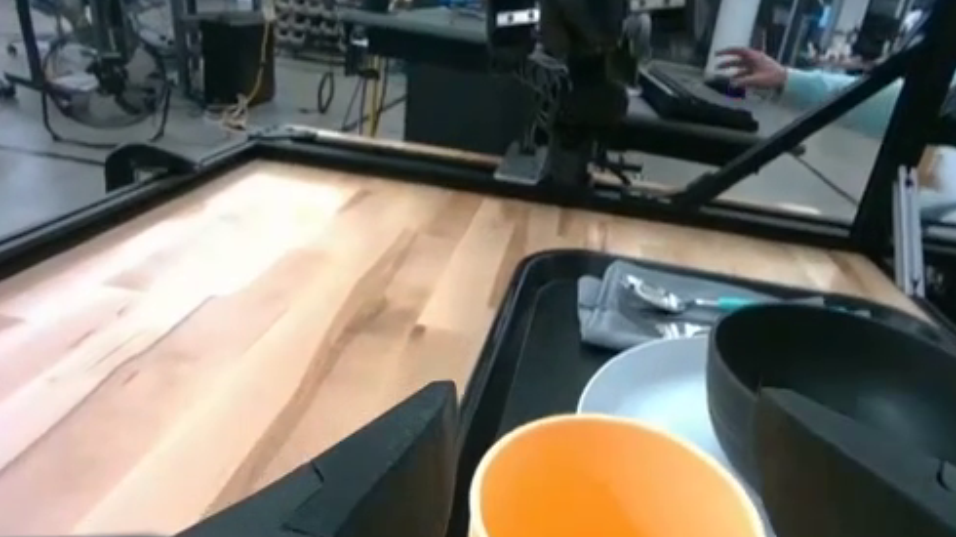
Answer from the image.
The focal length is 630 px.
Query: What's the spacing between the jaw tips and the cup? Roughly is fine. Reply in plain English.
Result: Around 12 centimetres to the cup.
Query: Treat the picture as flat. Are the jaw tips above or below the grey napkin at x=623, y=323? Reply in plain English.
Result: The jaw tips appear below the grey napkin at x=623, y=323 in the picture.
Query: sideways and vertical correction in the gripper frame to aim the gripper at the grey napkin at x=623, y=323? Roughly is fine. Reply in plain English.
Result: To center the grey napkin at x=623, y=323 on the tool axis, the gripper moves 4 centimetres to the right and 11 centimetres down.
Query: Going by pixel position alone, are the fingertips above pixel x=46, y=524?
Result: Yes.
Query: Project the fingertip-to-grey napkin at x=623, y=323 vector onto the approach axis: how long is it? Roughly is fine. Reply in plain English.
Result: 30 centimetres along the approach axis.
